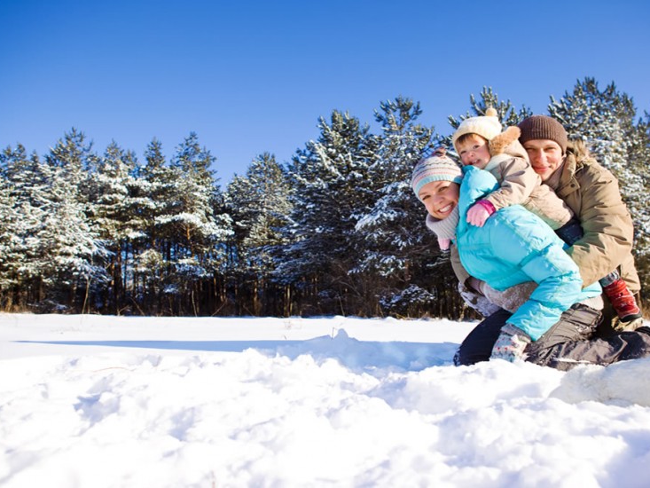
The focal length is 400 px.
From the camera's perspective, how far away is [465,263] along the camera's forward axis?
2.42 metres

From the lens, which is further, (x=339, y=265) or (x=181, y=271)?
(x=181, y=271)

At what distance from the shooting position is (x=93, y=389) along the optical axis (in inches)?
64.5

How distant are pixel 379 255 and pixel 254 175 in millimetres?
12335

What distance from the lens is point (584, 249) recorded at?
85.3 inches

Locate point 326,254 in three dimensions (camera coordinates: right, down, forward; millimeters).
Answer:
(73, 431, 16892)

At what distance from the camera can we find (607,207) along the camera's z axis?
2.33 metres

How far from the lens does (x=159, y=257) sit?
806 inches

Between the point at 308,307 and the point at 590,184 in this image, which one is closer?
the point at 590,184

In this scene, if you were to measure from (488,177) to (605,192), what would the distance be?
697 mm

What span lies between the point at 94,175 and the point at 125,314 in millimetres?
7796

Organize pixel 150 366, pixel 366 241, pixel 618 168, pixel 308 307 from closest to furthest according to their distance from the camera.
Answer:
pixel 150 366 → pixel 618 168 → pixel 366 241 → pixel 308 307

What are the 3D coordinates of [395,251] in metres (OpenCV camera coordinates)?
(2.54, 0.27, 14.50)

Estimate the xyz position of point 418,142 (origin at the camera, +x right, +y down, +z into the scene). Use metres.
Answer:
(3.51, -3.79, 14.90)

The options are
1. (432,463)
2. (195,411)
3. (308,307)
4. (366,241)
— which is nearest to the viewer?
(432,463)

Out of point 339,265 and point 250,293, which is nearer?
point 339,265

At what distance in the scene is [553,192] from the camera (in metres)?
2.49

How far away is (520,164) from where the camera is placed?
234 cm

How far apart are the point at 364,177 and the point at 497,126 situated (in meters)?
13.8

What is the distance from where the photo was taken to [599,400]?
1242 millimetres

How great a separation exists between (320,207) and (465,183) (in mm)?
14093

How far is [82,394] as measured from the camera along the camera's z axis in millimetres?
1586

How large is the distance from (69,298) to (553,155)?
2417 centimetres
